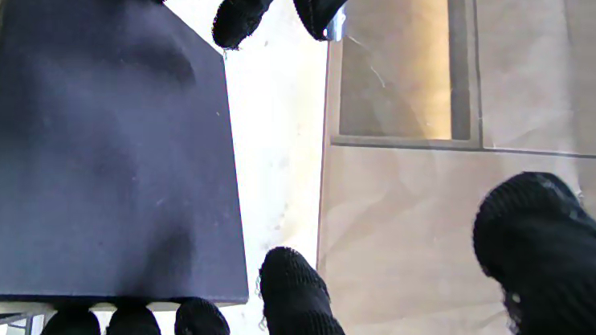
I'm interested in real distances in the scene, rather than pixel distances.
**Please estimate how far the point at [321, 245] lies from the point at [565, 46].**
0.320 m

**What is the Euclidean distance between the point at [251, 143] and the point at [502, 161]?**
0.256 m

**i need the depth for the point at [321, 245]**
0.461 m

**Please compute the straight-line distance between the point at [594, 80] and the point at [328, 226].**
0.298 m

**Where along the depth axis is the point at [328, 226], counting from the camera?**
0.462 m

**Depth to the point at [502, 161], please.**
0.454 m

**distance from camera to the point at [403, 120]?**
0.474 m

